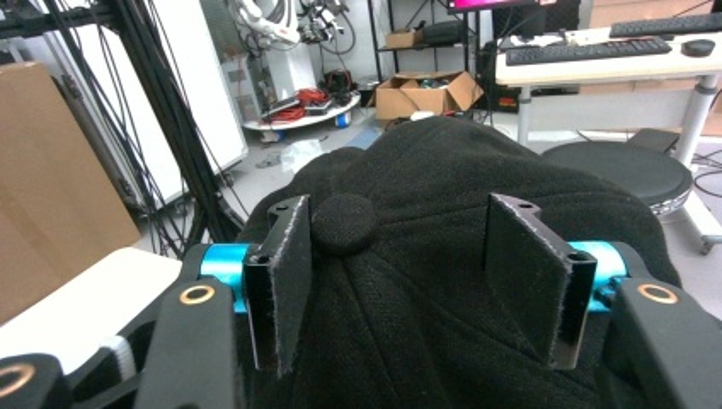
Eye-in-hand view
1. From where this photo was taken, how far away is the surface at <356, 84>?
318.4 centimetres.
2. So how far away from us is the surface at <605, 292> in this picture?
6.8 centimetres.
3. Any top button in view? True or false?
True.
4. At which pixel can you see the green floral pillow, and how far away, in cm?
The camera can't see the green floral pillow from here.
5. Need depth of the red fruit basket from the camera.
I don't see any red fruit basket in this image.
